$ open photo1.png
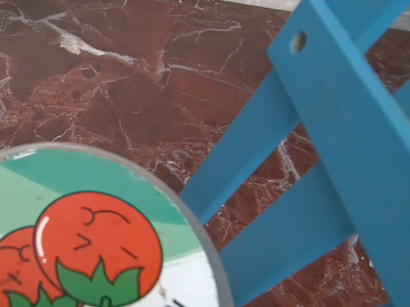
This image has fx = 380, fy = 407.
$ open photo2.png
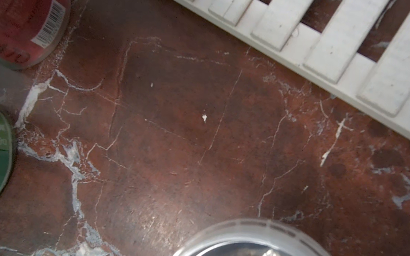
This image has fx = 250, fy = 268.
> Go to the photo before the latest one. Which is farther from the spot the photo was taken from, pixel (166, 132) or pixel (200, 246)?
pixel (166, 132)
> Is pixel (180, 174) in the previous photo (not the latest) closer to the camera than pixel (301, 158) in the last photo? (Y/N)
N
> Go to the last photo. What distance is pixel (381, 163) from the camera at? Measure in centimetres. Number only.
11.4
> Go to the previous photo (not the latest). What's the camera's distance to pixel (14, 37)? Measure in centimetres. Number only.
28.0
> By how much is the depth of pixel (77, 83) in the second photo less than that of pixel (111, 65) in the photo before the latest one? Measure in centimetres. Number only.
10.7
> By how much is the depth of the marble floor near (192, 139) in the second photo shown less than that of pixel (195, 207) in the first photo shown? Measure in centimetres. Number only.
3.0
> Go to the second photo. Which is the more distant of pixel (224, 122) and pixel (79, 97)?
pixel (79, 97)
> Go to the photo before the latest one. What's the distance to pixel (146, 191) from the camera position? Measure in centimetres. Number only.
10.1
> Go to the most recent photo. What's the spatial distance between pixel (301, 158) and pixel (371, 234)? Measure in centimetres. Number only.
5.1
